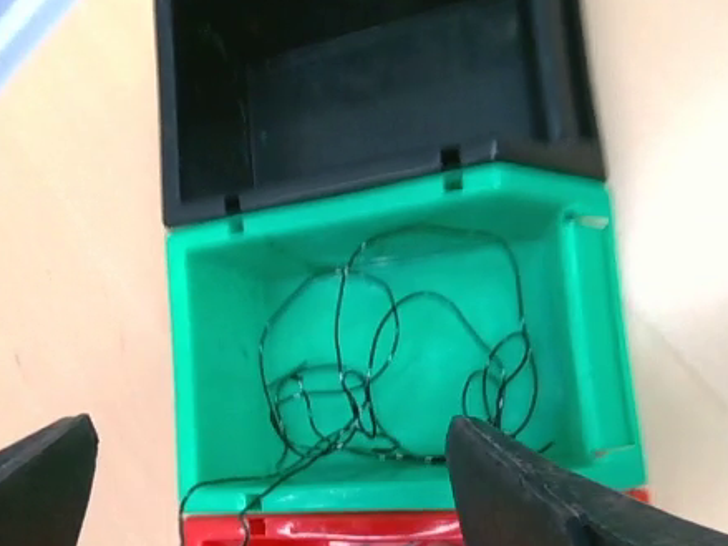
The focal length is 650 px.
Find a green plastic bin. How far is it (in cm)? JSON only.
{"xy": [236, 266], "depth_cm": 29.9}
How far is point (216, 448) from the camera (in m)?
0.278
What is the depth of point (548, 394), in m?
0.288
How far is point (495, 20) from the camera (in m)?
0.306
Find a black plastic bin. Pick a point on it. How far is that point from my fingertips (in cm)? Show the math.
Where the fingertips would meet: at (269, 428), depth ≈ 14.9 cm
Black plastic bin: at (325, 73), depth ≈ 33.9 cm
Forward = object depth − fingertip depth = 33.9 − 14.9 = 19.0 cm
Right of the fingertips ≈ 2.2 cm
Down from the fingertips ≈ -16.5 cm
Total distance = √(forward² + right² + down²) = √(19.0² + 2.2² + (-16.5)²) = 25.3 cm
